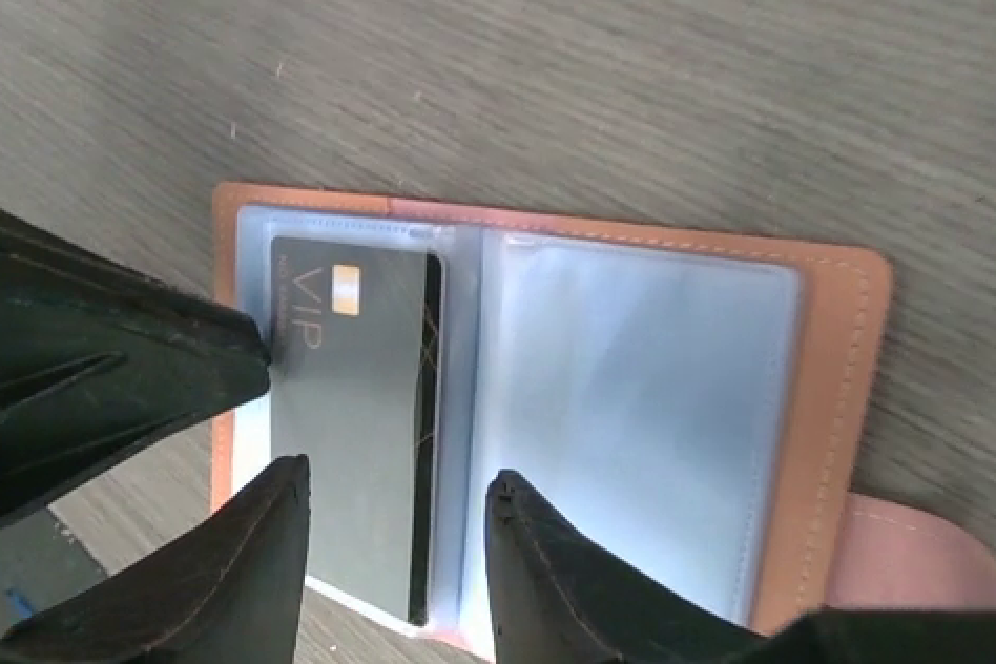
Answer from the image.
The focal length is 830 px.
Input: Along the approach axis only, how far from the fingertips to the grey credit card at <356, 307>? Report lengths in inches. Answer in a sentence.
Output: The grey credit card at <356, 307> lies ahead of the gripper tips, along the gripper axis, by 2.1 in.
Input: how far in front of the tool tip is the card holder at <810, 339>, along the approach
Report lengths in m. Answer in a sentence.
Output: Only counting the approach direction, the card holder at <810, 339> is forward of the fingertip plane by 0.011 m.
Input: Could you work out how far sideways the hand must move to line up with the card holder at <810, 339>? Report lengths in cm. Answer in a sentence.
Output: The left/right gap between the gripper fingers and the card holder at <810, 339> measures 7.0 cm right.
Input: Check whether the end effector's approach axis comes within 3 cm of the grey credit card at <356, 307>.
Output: yes
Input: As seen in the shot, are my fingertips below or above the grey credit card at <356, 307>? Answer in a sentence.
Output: The fingertips appear below the grey credit card at <356, 307> in the shot.
